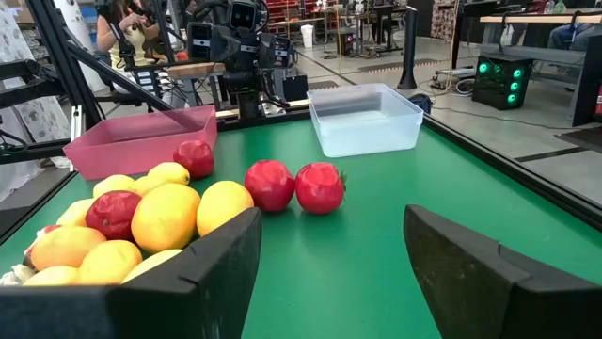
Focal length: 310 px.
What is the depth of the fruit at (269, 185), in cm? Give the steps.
Real span ≈ 7.0 cm
Edge pixels: (269, 160), (269, 211)
Span in the image = 211 - 160 = 51 px
Depth = focal length × real span / span in the image = 310 × 7.0 / 51 = 42.5 cm
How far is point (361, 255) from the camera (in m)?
0.35
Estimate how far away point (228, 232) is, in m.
0.08
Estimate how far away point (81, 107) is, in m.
0.70
